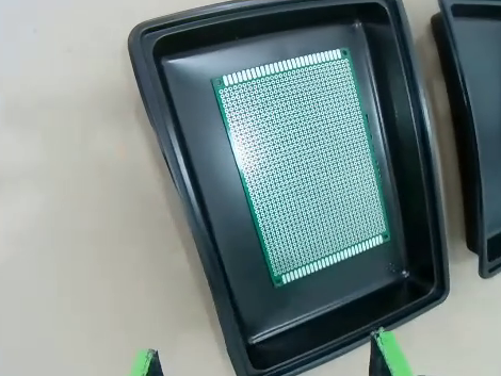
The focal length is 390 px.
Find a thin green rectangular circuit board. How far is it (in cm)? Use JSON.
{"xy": [293, 116], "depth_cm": 19.8}
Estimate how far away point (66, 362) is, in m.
0.189
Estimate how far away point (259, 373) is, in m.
0.198
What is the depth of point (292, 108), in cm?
19.7
